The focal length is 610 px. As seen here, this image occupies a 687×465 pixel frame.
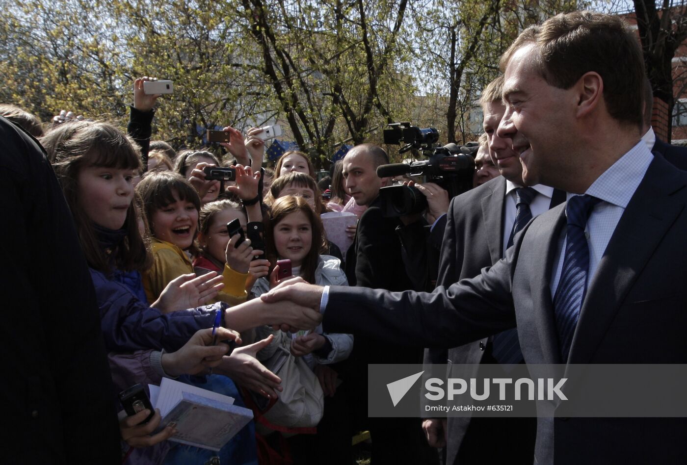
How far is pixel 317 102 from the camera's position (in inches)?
341

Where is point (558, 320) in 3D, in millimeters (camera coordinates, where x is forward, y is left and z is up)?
(1799, -633, -258)

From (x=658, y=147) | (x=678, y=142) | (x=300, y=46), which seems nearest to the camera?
(x=658, y=147)

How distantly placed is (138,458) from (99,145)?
1248mm

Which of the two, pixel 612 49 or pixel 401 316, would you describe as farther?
pixel 401 316

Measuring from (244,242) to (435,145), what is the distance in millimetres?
1579

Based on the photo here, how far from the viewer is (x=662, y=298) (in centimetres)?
156

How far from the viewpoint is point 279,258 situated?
12.6 feet

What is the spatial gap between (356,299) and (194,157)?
2831 mm

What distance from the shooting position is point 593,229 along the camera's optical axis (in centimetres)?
182

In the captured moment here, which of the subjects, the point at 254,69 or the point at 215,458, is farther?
the point at 254,69

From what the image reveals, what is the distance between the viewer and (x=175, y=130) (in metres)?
9.88

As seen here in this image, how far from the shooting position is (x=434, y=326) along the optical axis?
229cm

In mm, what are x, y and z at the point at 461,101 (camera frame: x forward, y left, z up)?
(10422, -2003, 2237)

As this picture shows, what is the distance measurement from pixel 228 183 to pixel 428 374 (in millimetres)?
2844

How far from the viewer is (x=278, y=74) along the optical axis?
905 centimetres

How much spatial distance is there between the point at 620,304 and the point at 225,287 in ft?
6.66

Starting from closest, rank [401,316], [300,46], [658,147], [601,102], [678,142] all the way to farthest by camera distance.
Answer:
[601,102] < [401,316] < [658,147] < [300,46] < [678,142]

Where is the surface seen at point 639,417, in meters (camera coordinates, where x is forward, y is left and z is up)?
(1.59, -0.77, -0.48)

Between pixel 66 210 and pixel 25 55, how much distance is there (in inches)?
517

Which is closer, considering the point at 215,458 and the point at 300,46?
the point at 215,458

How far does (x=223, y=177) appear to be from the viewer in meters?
4.03

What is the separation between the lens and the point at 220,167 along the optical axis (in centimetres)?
404
